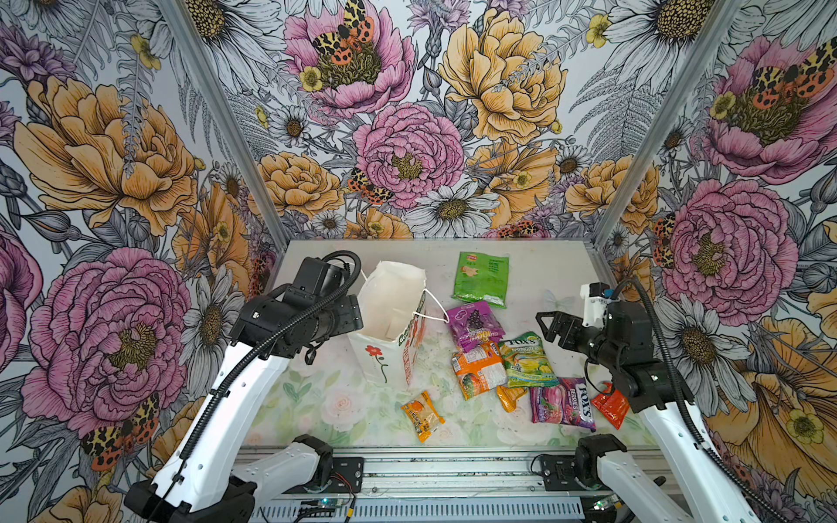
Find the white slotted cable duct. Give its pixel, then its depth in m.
(555, 511), 0.719 m
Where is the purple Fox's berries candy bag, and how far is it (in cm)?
(569, 402), 83.0 cm
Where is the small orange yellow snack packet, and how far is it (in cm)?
(421, 412), 82.6 cm
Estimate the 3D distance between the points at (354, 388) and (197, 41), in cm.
91.4
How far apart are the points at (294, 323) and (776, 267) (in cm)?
88.4
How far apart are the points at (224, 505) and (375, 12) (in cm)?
93.7
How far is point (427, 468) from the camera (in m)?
0.77
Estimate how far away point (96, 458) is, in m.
0.56
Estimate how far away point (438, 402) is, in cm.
85.9
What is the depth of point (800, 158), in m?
0.60
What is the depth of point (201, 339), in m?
0.82
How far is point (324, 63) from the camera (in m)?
0.82
